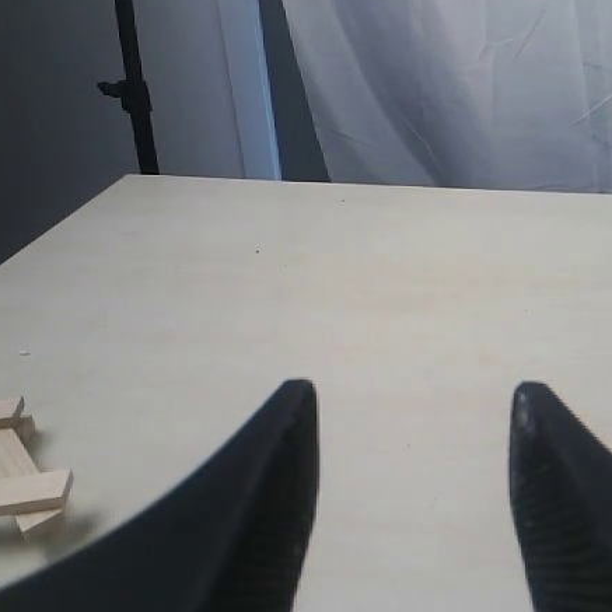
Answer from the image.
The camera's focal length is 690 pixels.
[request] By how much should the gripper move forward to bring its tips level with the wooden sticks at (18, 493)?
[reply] approx. 15.3 cm
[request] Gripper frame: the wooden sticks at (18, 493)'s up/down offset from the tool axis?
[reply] 14.3 cm down
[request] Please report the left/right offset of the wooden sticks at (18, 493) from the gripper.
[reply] 17.7 cm left
